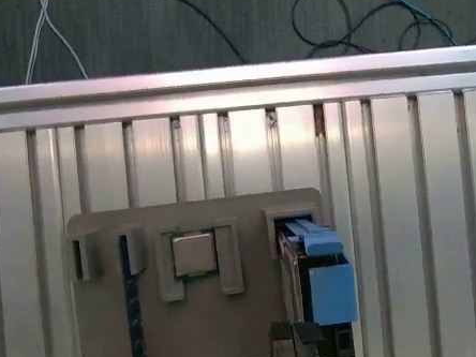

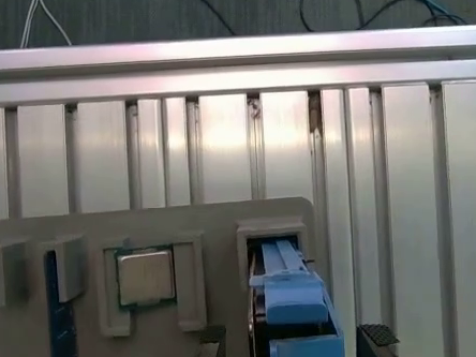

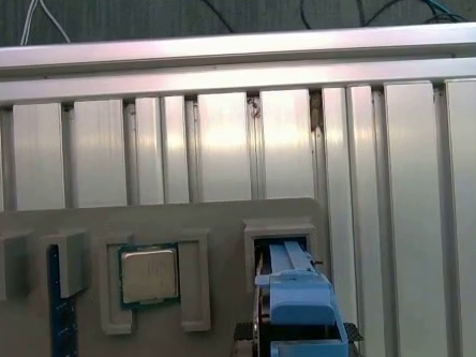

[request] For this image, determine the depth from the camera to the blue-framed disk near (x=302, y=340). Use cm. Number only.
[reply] 11.7
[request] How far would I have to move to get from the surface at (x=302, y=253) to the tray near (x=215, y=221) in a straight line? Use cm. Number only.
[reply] 8.2
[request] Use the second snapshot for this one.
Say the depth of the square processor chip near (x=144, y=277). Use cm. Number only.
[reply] 26.1
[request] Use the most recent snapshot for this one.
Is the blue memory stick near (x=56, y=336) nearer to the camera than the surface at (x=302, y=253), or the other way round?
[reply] surface at (x=302, y=253)
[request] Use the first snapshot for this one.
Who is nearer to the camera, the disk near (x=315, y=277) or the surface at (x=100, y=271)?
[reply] disk near (x=315, y=277)
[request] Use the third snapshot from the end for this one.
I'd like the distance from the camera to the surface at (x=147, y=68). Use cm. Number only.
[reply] 121.7
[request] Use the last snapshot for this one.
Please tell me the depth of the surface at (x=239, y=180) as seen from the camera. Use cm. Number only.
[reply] 27.2
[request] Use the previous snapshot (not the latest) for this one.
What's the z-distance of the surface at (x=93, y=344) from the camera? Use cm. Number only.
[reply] 27.1
